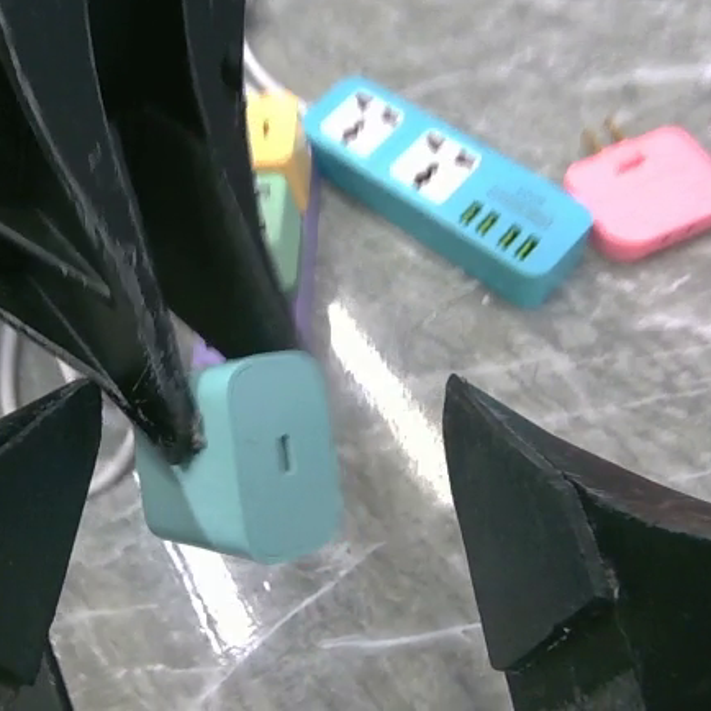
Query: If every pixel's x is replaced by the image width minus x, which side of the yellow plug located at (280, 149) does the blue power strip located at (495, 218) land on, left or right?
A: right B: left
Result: B
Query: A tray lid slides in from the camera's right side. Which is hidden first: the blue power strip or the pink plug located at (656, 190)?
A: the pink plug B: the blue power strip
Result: A
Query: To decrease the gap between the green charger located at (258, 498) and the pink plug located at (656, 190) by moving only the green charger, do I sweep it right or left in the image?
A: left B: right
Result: B
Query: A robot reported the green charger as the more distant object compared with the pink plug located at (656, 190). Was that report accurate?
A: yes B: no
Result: B
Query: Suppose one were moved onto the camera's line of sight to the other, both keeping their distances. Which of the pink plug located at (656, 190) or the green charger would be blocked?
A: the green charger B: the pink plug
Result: B
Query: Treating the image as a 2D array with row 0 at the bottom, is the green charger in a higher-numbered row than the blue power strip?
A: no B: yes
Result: A
